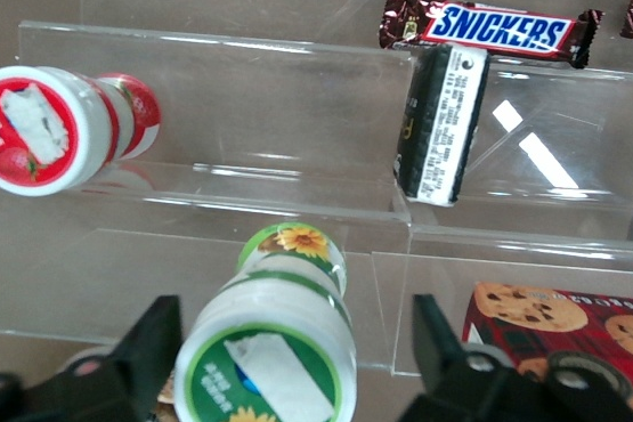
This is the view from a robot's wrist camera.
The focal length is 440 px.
<question>Where in the image can you see the red gum canister?</question>
<answer>(41, 129)</answer>
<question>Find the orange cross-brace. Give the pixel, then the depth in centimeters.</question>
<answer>The camera can't see the orange cross-brace from here.</answer>
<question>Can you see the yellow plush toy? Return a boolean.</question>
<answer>false</answer>
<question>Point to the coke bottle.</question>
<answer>This photo doesn't show any coke bottle.</answer>
<question>Find the green gum and give the pixel.</question>
<answer>(269, 347)</answer>
